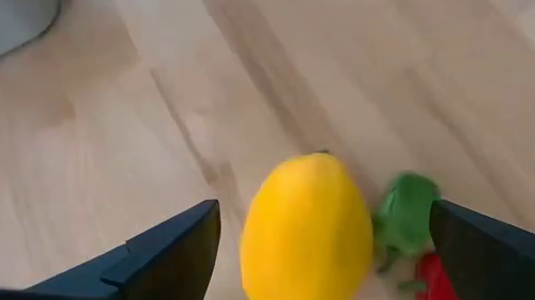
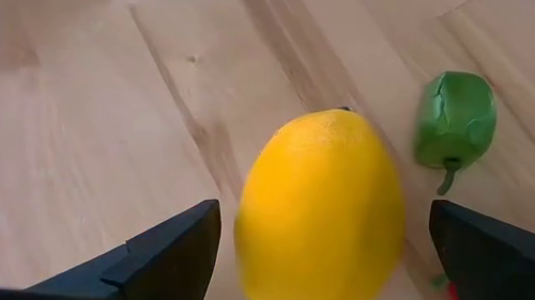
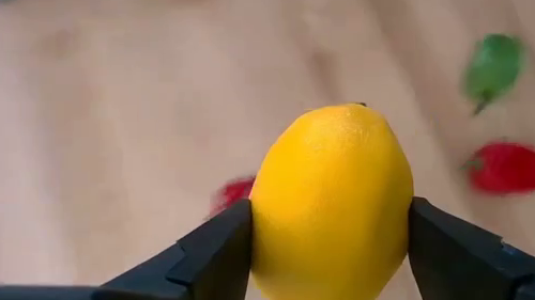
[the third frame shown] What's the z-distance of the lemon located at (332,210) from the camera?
8.5 cm
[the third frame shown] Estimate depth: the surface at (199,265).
6.5 cm
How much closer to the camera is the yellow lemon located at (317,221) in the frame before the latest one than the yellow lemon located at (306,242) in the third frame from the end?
3.2 cm
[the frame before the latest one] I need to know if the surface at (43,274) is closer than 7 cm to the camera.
No
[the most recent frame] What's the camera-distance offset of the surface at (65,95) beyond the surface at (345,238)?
16.1 cm
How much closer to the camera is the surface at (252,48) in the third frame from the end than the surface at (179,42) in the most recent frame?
3.4 cm
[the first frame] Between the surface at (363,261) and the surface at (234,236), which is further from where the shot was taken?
The surface at (234,236)
